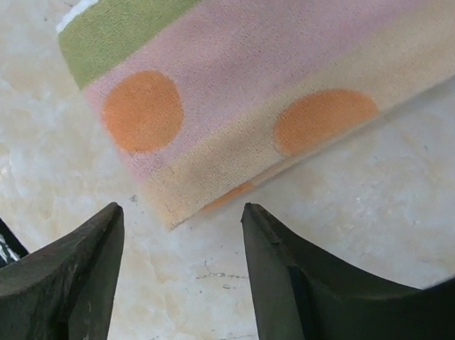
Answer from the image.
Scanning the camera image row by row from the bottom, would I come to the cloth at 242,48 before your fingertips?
no

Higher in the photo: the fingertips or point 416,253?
the fingertips

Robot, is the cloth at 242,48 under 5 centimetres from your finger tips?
no

